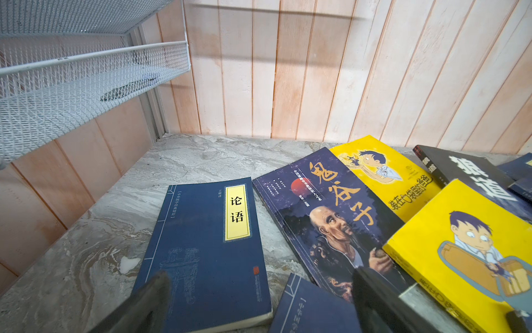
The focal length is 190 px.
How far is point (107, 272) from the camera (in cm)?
19.8
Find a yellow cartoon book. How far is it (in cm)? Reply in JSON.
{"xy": [462, 247], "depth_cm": 19.7}
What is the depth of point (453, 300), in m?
0.164
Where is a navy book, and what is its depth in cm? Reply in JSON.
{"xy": [206, 246], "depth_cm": 21.2}
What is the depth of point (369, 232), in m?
0.227
